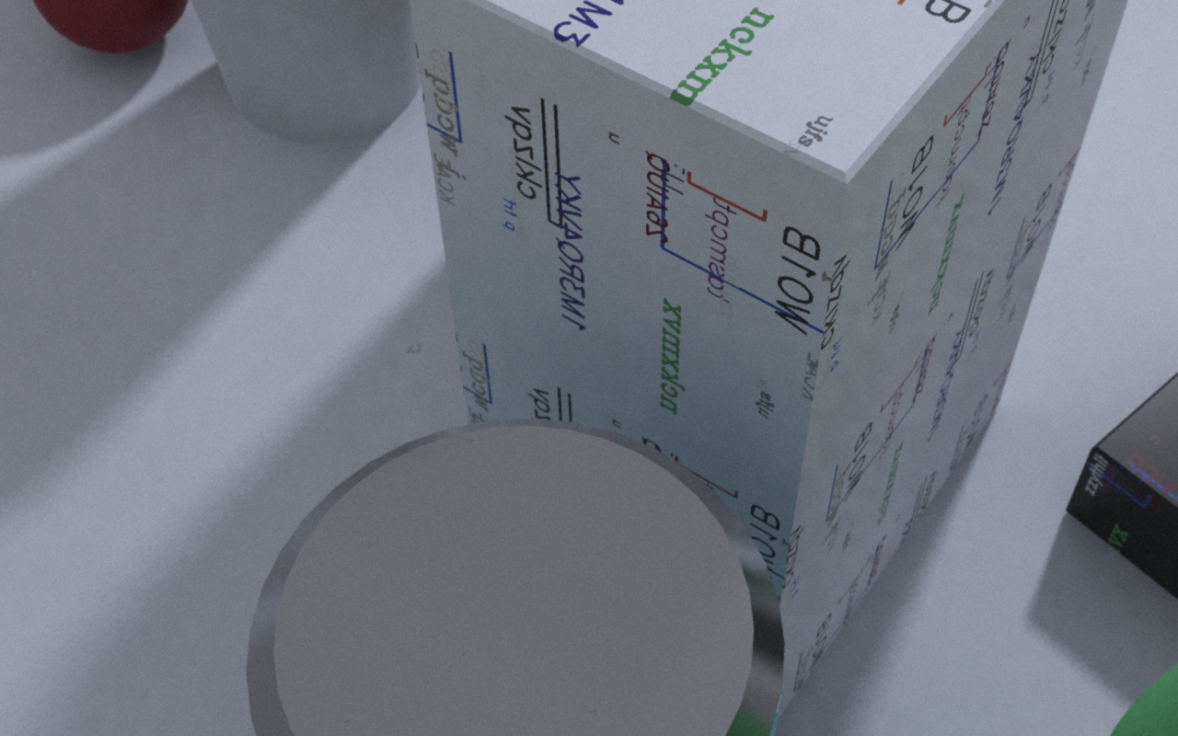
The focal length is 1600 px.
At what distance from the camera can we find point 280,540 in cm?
34.2

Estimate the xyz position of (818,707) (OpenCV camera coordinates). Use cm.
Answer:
(4.6, 6.7, 31.7)

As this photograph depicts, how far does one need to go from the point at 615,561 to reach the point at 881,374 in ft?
0.22

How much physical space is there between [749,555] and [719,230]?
0.04m

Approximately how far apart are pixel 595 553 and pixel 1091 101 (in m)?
0.14

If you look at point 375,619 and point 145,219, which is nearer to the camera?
point 375,619

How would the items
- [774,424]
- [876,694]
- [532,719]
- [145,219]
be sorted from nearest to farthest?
1. [532,719]
2. [774,424]
3. [876,694]
4. [145,219]

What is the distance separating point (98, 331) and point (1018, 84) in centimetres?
23.4

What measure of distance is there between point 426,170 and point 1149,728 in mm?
281

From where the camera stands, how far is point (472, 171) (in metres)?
0.23

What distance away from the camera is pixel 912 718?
1.034ft

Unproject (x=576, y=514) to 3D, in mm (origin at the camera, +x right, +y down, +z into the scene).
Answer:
(-2, 19, 202)

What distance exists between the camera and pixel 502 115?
8.56 inches

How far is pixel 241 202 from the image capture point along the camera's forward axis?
0.40 m

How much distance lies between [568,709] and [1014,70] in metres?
0.11

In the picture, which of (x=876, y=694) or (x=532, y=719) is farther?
(x=876, y=694)

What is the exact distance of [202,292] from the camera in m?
0.39

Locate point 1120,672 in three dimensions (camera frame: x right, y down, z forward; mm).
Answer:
(107, 61, 320)

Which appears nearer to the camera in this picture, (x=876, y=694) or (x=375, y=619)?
(x=375, y=619)

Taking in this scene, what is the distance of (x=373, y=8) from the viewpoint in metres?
0.38

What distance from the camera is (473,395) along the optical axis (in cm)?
28.2

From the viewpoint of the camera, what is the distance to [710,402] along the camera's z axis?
23.5cm

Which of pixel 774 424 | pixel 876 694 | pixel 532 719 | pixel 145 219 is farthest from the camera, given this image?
pixel 145 219
